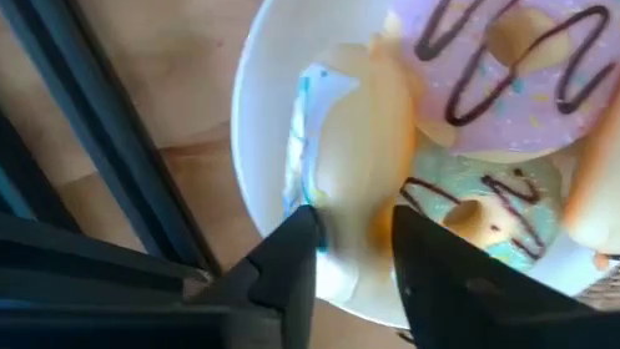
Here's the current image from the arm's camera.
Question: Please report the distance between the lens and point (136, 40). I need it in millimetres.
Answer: Approximately 169 mm

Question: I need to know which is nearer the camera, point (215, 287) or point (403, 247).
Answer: Point (215, 287)

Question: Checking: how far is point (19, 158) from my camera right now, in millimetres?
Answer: Approximately 180 mm

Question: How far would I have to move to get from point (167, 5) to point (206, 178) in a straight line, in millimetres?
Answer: Approximately 79 mm

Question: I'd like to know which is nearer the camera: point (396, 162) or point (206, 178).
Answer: Point (396, 162)

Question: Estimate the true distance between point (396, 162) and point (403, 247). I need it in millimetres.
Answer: Approximately 22 mm

